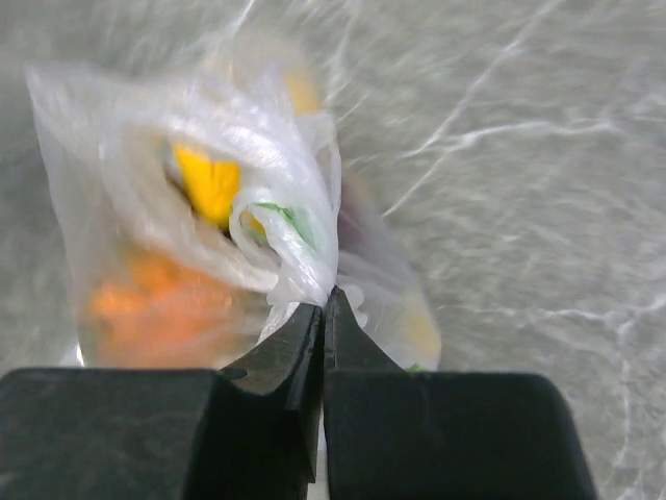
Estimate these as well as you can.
which one closer to camera, pixel (598,144) or pixel (582,428)? Answer: It looks like pixel (582,428) is nearer.
From this vantage point, how far off is pixel (504,485)? Answer: About 2.9 centimetres from the camera.
Now find how far pixel (504,485) is from pixel (424,174). Answer: It comes to 37.0 centimetres.
How far off is pixel (404,61) from whoever took this picture? Answer: The camera is 41.4 centimetres from pixel (404,61).
How much distance separates the camera from pixel (500,168)? Answer: I'd say 38.7 centimetres.
Along the viewing direction, how far away is pixel (146,72)? Answer: 40.5 centimetres, roughly.
Camera distance of pixel (424,174)? Answer: I'd estimate 38.3 centimetres.
How far off is pixel (598,144) from pixel (404,61)? Answer: They're about 20.8 centimetres apart.
